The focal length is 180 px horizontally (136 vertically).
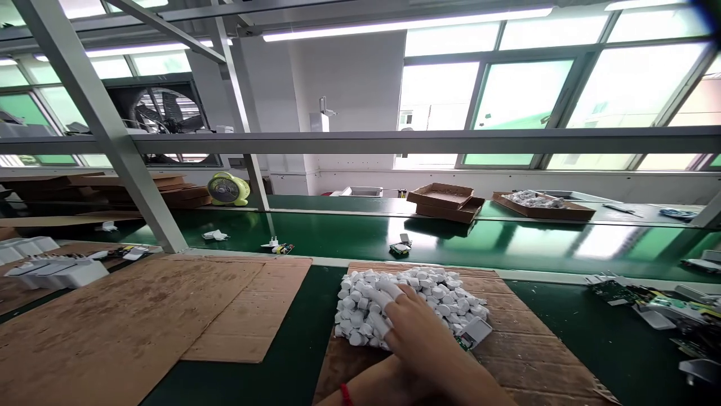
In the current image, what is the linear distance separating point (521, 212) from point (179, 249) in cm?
147.3

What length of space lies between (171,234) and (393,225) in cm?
249.6

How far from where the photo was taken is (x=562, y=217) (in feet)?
2.811

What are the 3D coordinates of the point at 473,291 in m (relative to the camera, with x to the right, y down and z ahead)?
(0.268, 0.273, 0.406)

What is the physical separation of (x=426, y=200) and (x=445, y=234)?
24.4 cm

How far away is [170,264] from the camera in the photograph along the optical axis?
50.6 centimetres

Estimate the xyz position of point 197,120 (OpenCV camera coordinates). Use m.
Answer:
(-2.230, -1.503, 2.446)

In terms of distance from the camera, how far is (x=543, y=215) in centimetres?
86.4

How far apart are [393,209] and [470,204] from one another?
566 mm

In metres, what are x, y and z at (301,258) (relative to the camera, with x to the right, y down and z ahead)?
(-0.168, 0.225, 0.525)

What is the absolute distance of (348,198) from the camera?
1.285 meters

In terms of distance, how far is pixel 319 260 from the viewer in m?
0.518

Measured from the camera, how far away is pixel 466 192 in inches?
41.95

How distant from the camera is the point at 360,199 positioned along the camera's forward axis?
121.7cm

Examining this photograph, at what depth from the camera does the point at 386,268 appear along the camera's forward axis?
0.484 m

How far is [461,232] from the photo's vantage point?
825mm
